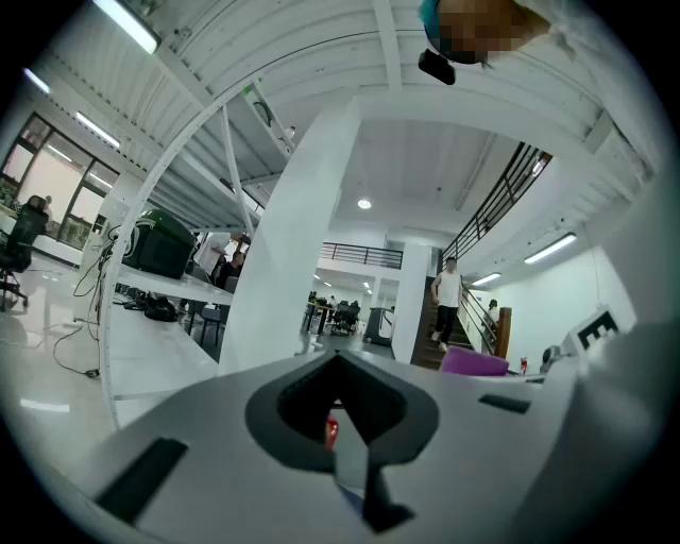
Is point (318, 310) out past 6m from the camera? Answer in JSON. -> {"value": false}
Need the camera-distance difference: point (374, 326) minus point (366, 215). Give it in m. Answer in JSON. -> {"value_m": -2.28}
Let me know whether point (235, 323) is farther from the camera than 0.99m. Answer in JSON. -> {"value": false}
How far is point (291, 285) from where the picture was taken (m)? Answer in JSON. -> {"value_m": 0.62}
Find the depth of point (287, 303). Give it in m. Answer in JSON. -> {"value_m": 0.61}
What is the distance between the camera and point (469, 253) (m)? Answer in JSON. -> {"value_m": 3.21}
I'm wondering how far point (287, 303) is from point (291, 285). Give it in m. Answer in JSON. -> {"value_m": 0.07}
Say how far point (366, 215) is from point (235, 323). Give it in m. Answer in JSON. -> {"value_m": 6.55}
